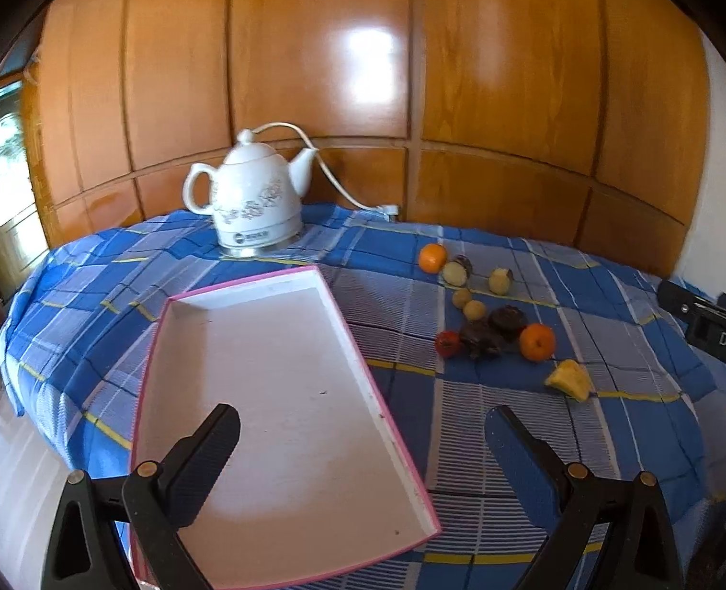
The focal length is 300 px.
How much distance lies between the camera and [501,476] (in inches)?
6.43

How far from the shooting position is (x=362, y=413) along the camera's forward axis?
8.33 inches

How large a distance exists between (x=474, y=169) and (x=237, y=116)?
0.504 m

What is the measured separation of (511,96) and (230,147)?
592mm

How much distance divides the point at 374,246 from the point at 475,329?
240mm

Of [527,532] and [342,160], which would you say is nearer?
[527,532]

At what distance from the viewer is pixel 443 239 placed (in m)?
0.496

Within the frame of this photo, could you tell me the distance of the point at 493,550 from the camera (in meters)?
0.119

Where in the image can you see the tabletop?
[412, 416]

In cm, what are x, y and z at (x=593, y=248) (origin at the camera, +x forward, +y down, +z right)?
(51.5, -12.0, 52.6)

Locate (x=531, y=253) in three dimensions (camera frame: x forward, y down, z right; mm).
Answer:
(468, -80, 304)

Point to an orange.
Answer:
(432, 257)

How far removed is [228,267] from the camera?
41.1cm

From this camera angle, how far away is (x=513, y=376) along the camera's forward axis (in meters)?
0.247

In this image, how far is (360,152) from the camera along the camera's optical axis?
52.9cm

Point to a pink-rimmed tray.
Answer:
(172,301)

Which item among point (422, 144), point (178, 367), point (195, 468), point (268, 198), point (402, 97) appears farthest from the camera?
point (422, 144)

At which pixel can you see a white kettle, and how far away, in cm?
[253,201], 39.9 cm

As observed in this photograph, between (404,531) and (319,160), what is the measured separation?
0.511 m

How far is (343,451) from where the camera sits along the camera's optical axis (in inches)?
7.26

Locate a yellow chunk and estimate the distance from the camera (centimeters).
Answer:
(570, 379), 21.1 centimeters

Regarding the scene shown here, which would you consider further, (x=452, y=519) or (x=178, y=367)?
(x=178, y=367)

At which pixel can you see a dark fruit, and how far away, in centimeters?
(507, 316), 29.4 centimeters
